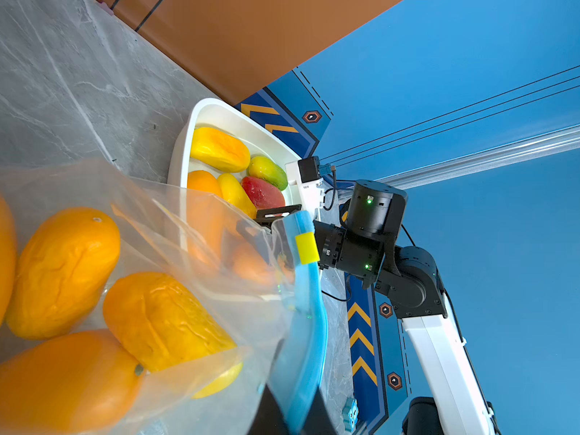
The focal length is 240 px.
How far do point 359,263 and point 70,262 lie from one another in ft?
0.973

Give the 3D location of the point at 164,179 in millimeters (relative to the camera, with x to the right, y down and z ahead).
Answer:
(-185, -52, 361)

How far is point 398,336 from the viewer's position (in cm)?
79.7

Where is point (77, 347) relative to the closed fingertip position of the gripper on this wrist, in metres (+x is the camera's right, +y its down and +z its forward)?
(-0.147, 0.035, 0.074)

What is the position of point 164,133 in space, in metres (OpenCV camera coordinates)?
(-0.192, -0.120, 0.371)

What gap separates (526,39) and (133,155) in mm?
664

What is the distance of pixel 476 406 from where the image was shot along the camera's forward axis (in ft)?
1.002

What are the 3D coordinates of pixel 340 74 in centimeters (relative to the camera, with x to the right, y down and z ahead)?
(10.0, -26.4, 47.5)

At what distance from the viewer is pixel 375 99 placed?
538 millimetres

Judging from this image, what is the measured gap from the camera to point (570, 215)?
629 millimetres

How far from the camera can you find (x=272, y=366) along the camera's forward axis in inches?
3.02

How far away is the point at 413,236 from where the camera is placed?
2.744 ft

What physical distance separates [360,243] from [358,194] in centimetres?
6.3

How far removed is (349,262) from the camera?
33.6 centimetres

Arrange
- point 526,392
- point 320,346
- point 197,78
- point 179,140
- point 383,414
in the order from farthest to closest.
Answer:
point 383,414, point 526,392, point 197,78, point 179,140, point 320,346

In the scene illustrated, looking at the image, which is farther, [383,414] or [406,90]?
[383,414]

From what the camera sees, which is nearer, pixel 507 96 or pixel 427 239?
pixel 507 96

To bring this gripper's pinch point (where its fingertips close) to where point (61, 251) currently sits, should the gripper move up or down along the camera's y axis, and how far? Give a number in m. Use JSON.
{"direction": "up", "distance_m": 0.027}

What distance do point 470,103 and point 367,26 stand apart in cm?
33.9

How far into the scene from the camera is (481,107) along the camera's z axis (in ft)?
1.863

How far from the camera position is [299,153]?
28.75 inches

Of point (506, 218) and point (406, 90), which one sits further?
point (506, 218)

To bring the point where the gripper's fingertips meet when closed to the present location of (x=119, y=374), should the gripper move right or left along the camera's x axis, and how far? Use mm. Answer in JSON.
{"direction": "left", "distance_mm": 118}

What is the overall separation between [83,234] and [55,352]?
7.5 cm

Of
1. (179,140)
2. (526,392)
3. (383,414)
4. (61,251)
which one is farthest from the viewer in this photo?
(383,414)

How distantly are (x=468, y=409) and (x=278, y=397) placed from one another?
14.89 inches

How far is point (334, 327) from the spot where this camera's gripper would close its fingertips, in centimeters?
69.5
